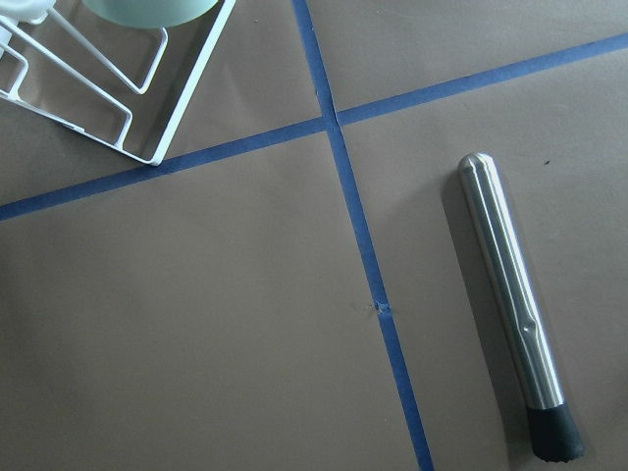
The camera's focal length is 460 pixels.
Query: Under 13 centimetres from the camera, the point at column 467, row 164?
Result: No
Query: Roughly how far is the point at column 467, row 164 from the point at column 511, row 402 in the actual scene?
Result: 16.8 centimetres
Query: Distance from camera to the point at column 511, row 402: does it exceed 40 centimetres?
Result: No
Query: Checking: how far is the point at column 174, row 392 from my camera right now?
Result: 31.4 centimetres
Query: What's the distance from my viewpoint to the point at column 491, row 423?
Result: 31.7 centimetres
